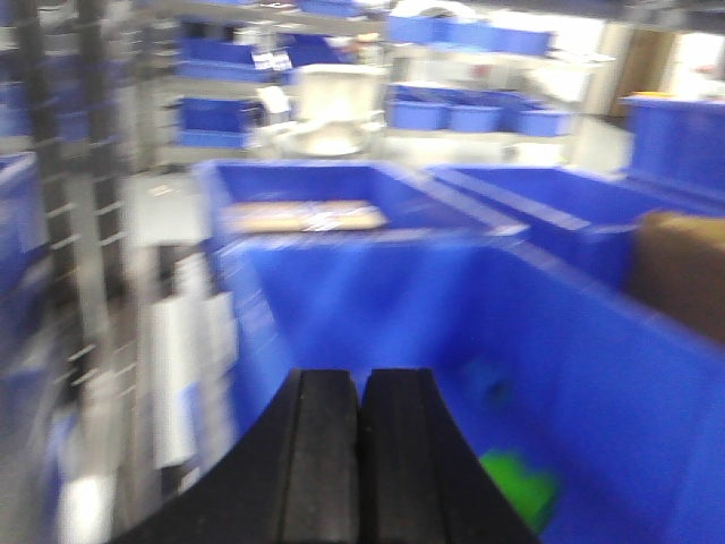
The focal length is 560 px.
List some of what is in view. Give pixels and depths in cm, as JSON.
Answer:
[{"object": "blue bin", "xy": [634, 375], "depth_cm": 46.9}]

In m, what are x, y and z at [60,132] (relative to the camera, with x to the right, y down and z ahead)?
(-0.349, -0.139, 0.683)

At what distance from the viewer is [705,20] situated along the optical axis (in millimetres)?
1300

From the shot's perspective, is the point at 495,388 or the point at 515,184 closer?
the point at 495,388

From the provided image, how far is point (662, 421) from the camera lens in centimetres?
44.4

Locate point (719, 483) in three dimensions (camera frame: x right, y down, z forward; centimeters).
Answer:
(26.3, 16.8, 39.9)

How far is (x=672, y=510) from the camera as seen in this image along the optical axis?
43.2 cm

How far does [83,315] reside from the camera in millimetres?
649

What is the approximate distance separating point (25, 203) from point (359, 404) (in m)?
0.734

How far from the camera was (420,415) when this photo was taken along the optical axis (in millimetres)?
96

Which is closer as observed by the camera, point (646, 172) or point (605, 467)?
point (605, 467)

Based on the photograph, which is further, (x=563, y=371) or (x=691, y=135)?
(x=691, y=135)

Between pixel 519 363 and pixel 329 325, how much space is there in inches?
8.26

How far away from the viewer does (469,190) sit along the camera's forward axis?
37.56 inches

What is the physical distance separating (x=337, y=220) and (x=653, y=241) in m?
0.474

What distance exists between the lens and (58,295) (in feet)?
2.118

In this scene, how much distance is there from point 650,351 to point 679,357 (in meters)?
0.024

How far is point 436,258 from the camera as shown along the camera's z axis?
615mm
